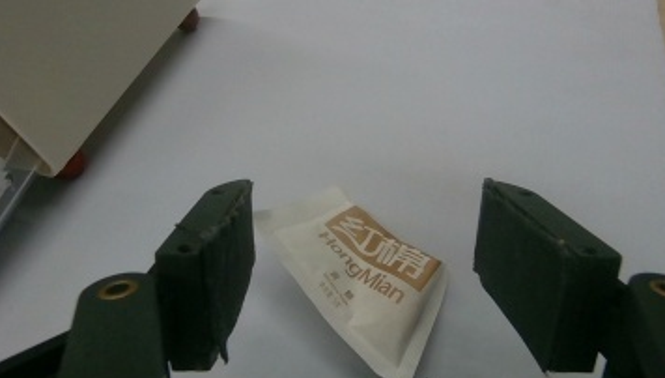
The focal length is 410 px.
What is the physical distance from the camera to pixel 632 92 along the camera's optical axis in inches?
7.57

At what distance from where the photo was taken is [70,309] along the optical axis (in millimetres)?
149

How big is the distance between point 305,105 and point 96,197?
0.106 metres

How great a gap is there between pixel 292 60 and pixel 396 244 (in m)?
0.135

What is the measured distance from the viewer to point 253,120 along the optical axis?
20.2 centimetres

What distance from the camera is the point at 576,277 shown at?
6.8 centimetres

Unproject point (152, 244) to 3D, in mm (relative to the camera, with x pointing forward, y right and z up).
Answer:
(163, -73, -22)

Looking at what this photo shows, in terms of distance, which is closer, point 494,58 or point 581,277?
point 581,277

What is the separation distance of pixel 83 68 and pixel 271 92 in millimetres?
86

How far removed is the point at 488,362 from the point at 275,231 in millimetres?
79

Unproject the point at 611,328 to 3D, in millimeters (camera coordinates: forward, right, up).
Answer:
(69, 47, -23)

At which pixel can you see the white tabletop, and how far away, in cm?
[456,75], 20.9 cm

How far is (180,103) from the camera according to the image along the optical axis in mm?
214

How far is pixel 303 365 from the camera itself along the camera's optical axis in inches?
5.16

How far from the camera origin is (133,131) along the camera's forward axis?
204 mm

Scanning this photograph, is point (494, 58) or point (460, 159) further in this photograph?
point (494, 58)

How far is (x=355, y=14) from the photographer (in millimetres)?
252

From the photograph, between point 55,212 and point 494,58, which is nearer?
point 55,212
